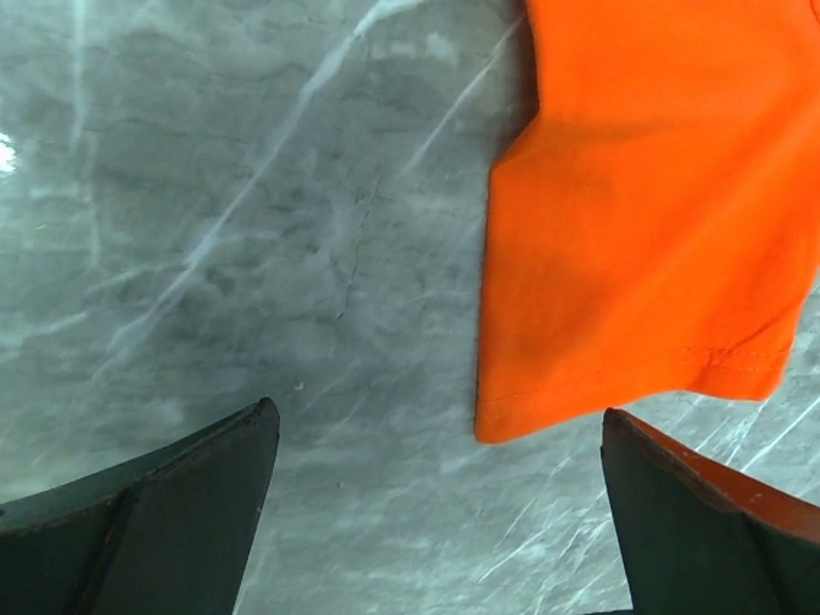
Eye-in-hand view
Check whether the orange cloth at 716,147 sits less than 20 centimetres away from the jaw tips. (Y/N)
Y.
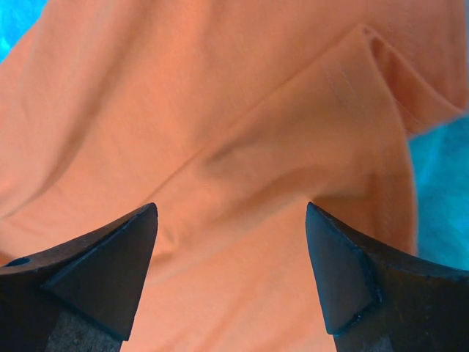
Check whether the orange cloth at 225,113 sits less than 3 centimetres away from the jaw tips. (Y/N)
N.
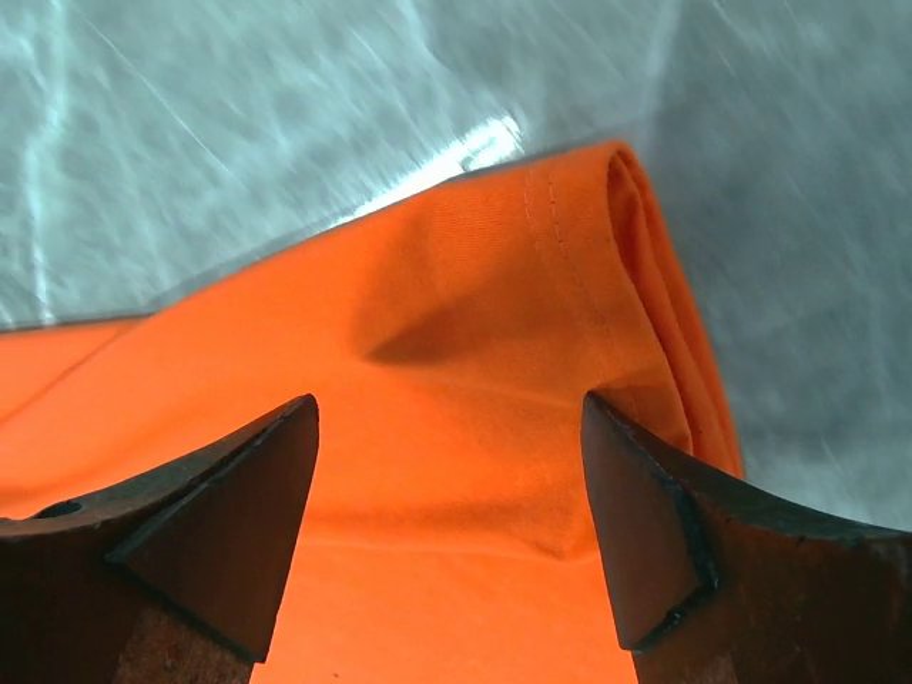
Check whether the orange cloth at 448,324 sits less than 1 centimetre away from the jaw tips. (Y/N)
N.
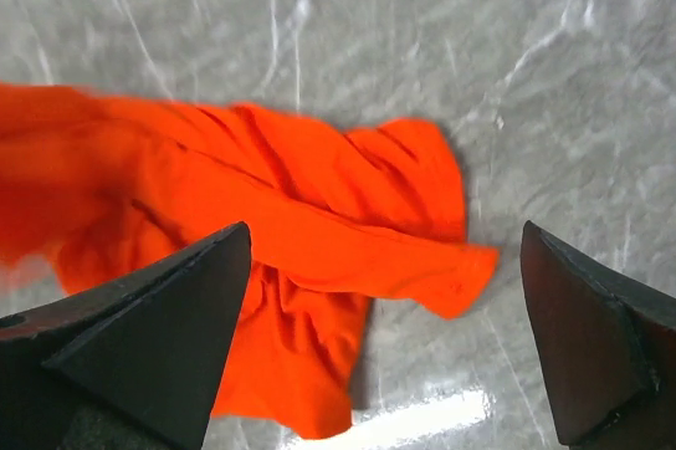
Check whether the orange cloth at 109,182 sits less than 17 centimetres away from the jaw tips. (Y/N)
N.
